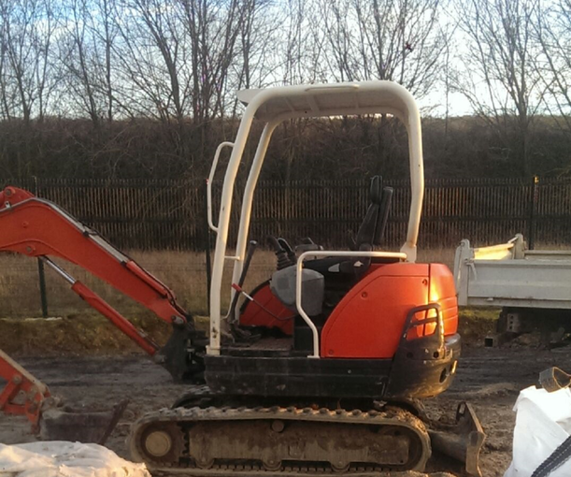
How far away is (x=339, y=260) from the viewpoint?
410 cm

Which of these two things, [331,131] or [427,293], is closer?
[427,293]

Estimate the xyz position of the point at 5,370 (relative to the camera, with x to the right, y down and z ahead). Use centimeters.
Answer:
(-218, 103, 428)

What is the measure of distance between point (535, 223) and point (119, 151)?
38.6 ft

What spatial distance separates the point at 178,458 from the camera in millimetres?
3953

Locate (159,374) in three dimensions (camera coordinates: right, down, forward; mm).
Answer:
(-1591, 1715, 6945)

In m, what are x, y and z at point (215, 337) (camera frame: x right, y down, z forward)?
(-0.48, 0.68, 3.78)

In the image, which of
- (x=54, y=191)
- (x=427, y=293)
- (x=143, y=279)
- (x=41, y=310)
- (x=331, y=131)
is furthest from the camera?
(x=331, y=131)

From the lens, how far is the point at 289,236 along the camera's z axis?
1178cm

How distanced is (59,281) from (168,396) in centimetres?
441

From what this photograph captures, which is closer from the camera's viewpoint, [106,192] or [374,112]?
[374,112]

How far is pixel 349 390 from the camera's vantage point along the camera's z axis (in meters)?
3.70

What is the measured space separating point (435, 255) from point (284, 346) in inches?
282

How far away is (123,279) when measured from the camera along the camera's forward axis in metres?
4.50

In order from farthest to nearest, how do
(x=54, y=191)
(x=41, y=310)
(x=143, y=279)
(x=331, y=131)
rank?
(x=331, y=131), (x=54, y=191), (x=41, y=310), (x=143, y=279)

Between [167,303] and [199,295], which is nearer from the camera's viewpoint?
[167,303]

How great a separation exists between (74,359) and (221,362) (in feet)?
15.4

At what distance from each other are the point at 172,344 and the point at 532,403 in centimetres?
274

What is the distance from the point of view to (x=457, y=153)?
66.8 feet

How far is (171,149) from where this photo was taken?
1634 cm

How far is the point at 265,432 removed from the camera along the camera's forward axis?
12.7 feet

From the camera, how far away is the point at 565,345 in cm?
637

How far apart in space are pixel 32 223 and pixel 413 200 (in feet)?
9.69
